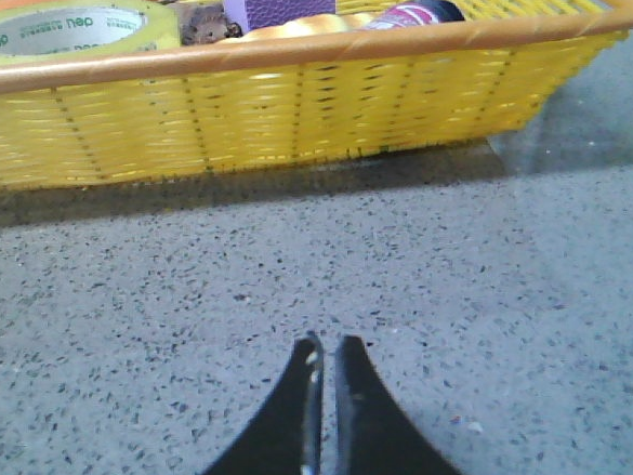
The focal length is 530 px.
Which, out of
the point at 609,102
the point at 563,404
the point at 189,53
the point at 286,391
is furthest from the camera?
the point at 609,102

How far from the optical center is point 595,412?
5.97 inches

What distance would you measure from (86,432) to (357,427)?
0.351 ft

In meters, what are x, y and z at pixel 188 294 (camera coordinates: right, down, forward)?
(-0.047, 0.021, 0.195)

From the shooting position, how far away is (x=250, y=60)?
184mm

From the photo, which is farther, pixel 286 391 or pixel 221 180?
pixel 221 180

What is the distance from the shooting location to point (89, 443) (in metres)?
0.150

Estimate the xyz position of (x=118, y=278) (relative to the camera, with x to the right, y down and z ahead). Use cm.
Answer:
(-7.5, 1.6, 20.3)

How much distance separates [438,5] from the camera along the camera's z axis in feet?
0.881

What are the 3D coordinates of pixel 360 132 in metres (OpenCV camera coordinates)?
(0.020, -0.046, 0.232)

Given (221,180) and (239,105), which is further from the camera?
(221,180)

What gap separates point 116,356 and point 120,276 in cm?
4.0

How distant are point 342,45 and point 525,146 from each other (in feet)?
0.426

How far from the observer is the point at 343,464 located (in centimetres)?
7.0

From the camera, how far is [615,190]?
23.6 cm

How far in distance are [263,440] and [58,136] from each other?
0.176 meters

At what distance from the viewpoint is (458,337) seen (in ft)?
0.572

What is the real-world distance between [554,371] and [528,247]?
0.196 ft

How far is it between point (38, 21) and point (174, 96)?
15.1 centimetres

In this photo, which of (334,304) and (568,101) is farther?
(568,101)

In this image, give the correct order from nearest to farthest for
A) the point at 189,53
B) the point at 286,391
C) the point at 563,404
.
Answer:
the point at 286,391 → the point at 563,404 → the point at 189,53

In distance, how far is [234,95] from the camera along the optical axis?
7.86 inches

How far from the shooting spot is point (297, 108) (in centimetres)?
21.2
